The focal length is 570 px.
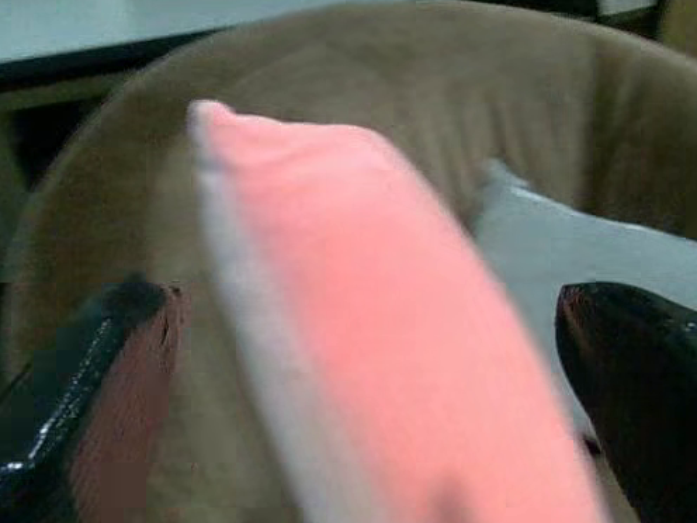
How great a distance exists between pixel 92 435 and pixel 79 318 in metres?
0.019

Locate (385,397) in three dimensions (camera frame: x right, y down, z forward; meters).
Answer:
(0.017, 0.065, 0.274)

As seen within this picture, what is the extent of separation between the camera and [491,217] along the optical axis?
1.845 ft

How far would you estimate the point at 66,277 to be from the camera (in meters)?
0.349

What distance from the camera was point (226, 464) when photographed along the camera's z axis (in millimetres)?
328

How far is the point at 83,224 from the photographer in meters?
0.372

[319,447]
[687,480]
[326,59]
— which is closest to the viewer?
[687,480]

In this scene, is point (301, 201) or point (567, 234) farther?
point (567, 234)

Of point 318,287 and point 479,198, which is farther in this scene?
point 479,198

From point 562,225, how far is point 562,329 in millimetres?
477

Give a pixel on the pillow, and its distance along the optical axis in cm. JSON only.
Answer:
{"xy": [398, 346], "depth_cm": 29.1}

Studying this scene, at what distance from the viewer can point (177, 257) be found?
378 millimetres

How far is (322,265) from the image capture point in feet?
1.012

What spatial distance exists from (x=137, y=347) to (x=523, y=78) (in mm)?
628

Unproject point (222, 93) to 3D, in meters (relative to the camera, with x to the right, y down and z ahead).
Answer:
(-0.106, -0.141, 0.471)

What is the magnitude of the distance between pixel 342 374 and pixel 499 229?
321 millimetres

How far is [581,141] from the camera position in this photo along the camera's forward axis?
2.103 feet

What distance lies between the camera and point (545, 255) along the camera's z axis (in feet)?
1.743
